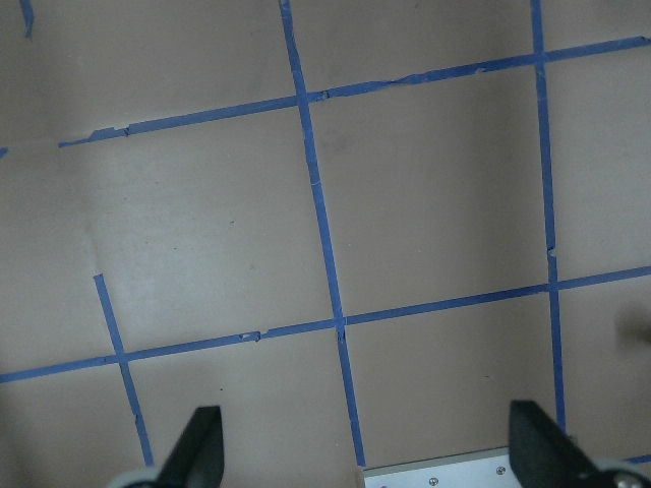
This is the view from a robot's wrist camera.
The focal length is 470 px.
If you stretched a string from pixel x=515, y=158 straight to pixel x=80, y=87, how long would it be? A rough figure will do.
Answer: about 17 in
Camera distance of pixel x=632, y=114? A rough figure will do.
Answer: about 19 in
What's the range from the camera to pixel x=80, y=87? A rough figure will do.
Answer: about 18 in
